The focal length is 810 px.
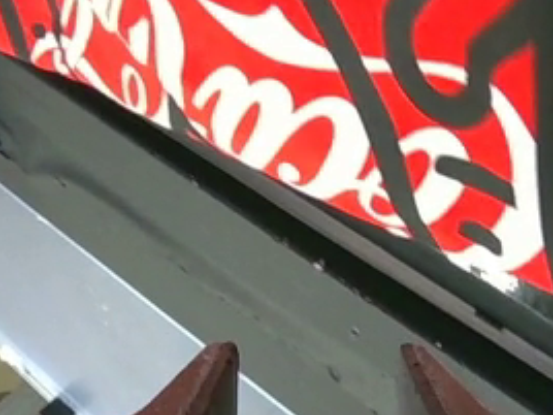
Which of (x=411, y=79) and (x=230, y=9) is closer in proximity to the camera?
(x=411, y=79)

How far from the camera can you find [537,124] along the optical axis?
0.144 metres

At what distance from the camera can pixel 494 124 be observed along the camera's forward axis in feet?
0.495

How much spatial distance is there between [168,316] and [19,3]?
187 mm

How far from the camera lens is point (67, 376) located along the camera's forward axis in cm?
70.8

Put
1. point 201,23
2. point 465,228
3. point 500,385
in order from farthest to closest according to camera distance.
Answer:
point 500,385 → point 201,23 → point 465,228

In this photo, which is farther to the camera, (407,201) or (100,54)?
(100,54)

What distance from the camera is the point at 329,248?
0.916 feet

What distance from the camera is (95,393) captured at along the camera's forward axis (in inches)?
26.30

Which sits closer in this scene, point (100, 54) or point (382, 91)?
point (382, 91)

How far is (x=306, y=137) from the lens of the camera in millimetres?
194

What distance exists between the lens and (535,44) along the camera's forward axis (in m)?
0.134

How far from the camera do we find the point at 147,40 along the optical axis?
0.225 meters

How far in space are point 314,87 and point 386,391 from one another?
0.156 metres

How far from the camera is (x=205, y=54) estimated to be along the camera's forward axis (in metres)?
0.207

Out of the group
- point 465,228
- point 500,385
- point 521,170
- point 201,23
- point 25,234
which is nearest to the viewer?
point 521,170

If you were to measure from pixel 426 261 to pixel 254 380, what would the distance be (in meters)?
0.175

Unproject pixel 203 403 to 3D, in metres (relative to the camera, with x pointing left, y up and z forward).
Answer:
(0.010, -0.027, 0.110)

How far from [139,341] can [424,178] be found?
1.141 feet

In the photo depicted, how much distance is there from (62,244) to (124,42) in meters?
0.262

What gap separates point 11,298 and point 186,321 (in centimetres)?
31.6

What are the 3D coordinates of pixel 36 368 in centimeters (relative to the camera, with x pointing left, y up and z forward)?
(23.4, -15.8, 79.5)

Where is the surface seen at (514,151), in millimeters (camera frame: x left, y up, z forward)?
(-45, 10, 151)
